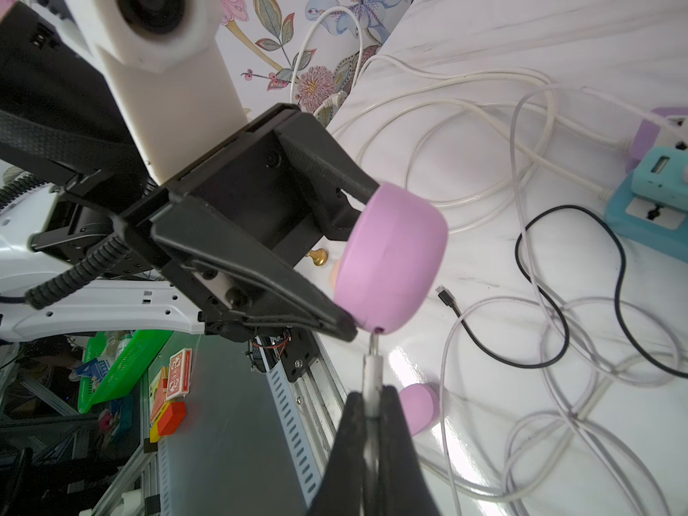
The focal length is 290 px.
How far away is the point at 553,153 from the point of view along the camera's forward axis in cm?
30.5

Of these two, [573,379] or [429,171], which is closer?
[573,379]

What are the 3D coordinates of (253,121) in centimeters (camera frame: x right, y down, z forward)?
(-4.3, -6.2, 14.1)

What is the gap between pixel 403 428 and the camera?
7.8cm

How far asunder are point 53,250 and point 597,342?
1.415 feet

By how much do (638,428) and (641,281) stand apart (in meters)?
0.110

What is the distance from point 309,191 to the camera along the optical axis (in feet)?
0.485

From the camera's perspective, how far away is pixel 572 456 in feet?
0.778

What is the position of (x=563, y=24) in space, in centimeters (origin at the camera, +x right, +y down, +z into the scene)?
(27.4, -27.2, 33.3)

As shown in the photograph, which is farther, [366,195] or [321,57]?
[321,57]

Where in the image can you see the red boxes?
(178, 373)

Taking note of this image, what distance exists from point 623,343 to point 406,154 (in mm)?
335

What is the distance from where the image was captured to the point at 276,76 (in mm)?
580

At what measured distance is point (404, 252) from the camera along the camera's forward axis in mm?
80

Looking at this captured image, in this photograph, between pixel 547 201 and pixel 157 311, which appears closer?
pixel 547 201

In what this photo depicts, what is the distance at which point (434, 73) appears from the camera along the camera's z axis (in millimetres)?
450

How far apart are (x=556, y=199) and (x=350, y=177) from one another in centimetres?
28.6

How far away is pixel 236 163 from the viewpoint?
124 mm
